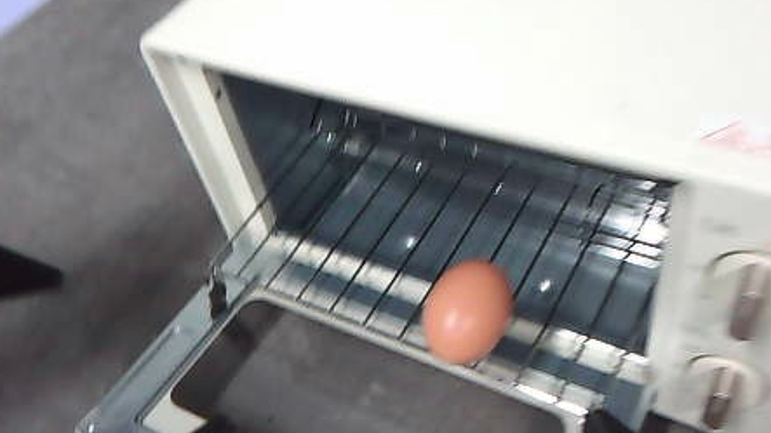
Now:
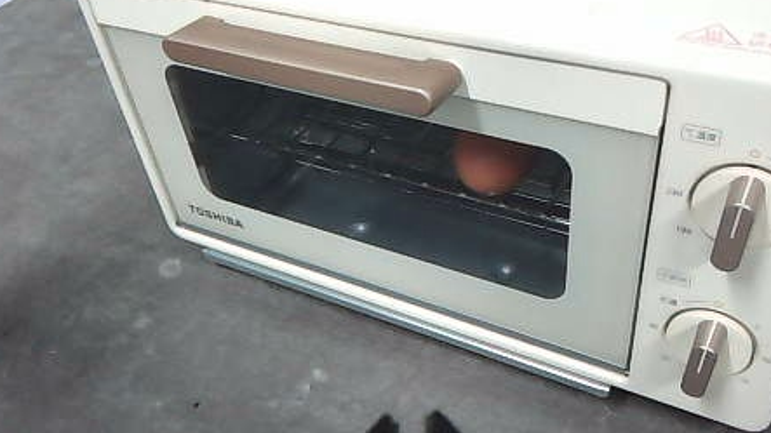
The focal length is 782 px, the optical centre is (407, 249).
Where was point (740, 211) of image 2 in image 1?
[751, 299]
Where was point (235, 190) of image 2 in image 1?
[292, 220]
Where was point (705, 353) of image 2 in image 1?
[721, 399]
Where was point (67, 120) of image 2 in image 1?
[126, 128]
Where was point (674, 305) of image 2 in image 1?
[695, 351]
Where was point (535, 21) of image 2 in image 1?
[569, 117]
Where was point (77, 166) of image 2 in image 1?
[141, 177]
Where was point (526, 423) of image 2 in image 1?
out of view
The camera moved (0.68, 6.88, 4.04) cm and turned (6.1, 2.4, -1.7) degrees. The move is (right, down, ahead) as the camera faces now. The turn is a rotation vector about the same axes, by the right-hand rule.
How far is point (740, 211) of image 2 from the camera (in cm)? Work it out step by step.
Match in image 1: (751, 299)
Lens distortion: small
Corrected for the turn = (751, 299) rotated by (-6.1, -2.4, 1.7) degrees = (714, 392)
Parallax in y = 392 − 211 = 181 px
Pixels from centre = 392 − 249 = 143 px
Depth = (focal length × move down − pixels from centre × move ahead) / parallax = (782 × 6.88 − 143 × 4.04) / 181 = (5380.16 − 577.72) / 181 = 4802.44 / 181 = 26.5 cm
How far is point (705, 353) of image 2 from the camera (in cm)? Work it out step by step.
Match in image 1: (721, 399)
Lens distortion: small
Corrected for the turn = (721, 399) rotated by (-6.1, -2.4, 1.7) degrees = (686, 493)
Parallax in y = 493 − 353 = 140 px
Pixels from centre = 493 − 249 = 244 px
Depth = (focal length × move down − pixels from centre × move ahead) / parallax = (782 × 6.88 − 244 × 4.04) / 140 = (5380.16 − 985.76) / 140 = 4394.4 / 140 = 31.4 cm
